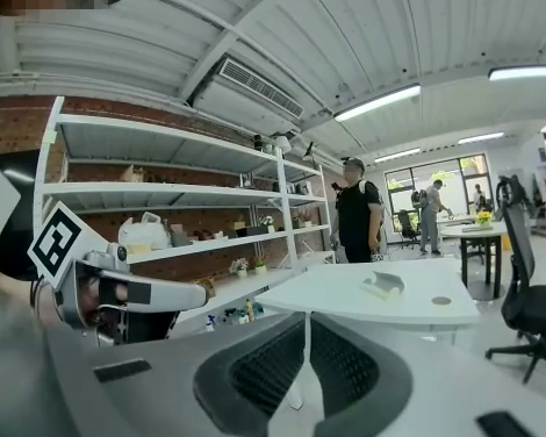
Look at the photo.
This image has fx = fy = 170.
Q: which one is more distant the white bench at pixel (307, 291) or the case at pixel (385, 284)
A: My answer is the white bench.
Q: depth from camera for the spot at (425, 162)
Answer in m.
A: The depth is 4.00 meters.
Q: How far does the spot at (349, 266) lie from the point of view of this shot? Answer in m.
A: 0.98 meters from the camera.
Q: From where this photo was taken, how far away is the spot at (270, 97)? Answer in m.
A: The depth is 1.91 meters.
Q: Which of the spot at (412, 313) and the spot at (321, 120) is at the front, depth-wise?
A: The spot at (412, 313).
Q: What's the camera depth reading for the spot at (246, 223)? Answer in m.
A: Depth: 2.35 meters.
